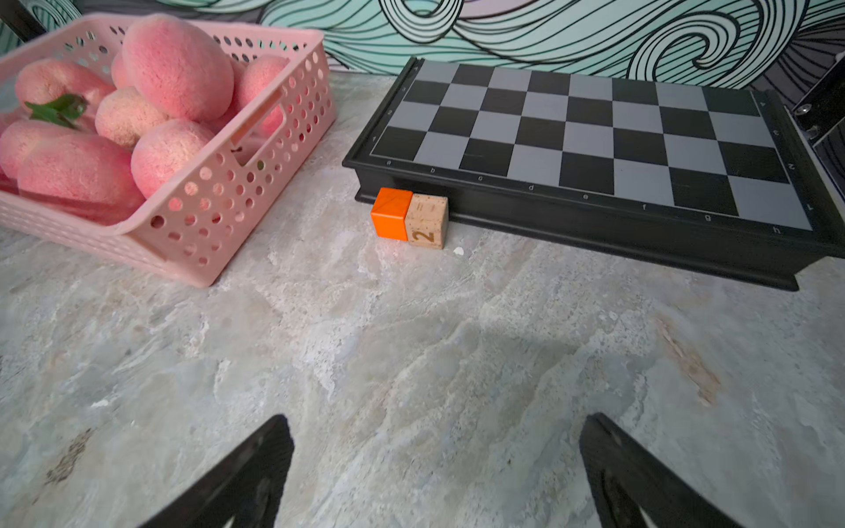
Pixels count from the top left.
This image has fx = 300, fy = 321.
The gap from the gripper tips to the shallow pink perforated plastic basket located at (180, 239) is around 21.4 centimeters.
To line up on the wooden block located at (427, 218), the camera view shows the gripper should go up.
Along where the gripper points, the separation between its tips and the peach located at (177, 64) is 21.8 centimeters.
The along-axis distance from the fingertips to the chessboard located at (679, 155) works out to 18.5 centimeters.
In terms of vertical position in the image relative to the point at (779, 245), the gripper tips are further down.
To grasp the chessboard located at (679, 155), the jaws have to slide right.
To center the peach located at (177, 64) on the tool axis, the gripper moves 20.7 centimeters left and 11.4 centimeters up.
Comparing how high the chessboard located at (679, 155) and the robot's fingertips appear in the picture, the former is higher.
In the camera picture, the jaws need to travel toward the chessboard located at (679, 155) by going up.
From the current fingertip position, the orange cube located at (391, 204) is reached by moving 3.1 centimeters left, 1.9 centimeters up and 17.3 centimeters forward.
